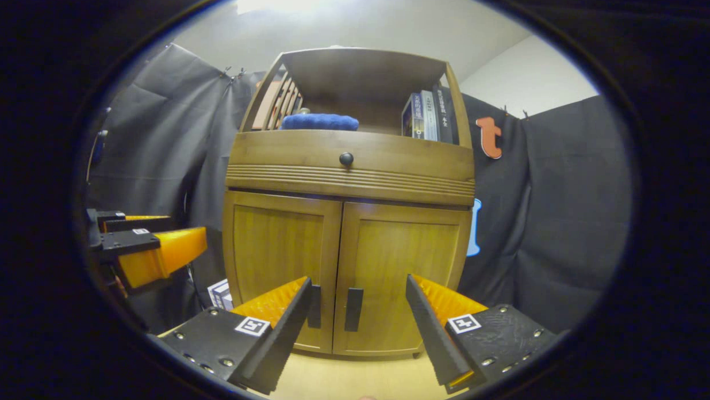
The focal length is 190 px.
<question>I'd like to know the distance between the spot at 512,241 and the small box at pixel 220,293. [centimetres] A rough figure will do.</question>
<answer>127</answer>
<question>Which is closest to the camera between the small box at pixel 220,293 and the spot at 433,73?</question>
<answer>small box at pixel 220,293</answer>
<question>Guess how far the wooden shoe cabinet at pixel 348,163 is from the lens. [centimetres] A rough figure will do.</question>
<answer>31</answer>
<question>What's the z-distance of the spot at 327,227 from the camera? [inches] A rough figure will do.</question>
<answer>12</answer>
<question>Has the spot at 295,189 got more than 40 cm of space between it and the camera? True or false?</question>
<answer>False</answer>
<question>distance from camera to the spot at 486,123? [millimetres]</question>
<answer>769</answer>
